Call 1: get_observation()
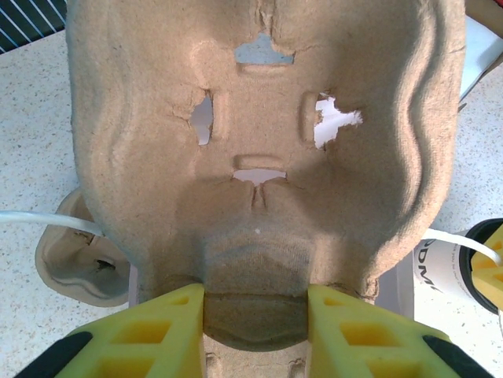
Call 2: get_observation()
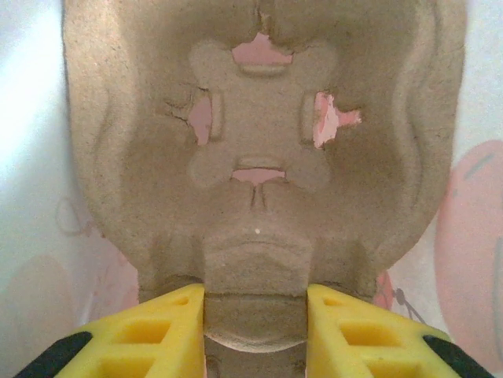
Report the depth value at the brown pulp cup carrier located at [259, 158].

Around 11.5 centimeters.

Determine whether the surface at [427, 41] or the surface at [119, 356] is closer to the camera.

The surface at [119, 356].

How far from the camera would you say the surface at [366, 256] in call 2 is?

Around 8.8 centimeters.

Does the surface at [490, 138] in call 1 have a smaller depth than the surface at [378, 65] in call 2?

No.

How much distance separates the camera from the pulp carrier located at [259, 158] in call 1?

Around 12.1 centimeters.

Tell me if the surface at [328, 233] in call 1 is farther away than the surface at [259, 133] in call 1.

No.

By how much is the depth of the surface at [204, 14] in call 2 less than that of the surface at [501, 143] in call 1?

33.0 centimeters.

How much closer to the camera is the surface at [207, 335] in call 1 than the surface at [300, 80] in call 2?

2.5 centimeters.

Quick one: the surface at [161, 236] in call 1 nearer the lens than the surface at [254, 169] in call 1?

Yes.

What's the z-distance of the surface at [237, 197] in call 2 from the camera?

Around 10.5 centimeters.

